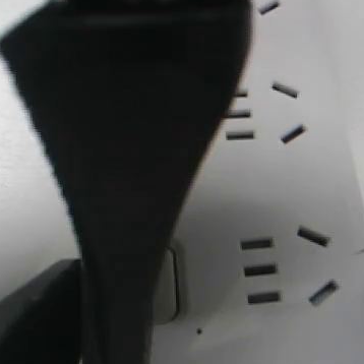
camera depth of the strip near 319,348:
11cm
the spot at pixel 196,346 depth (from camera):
11cm
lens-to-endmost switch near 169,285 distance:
11cm
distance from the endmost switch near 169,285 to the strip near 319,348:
4cm
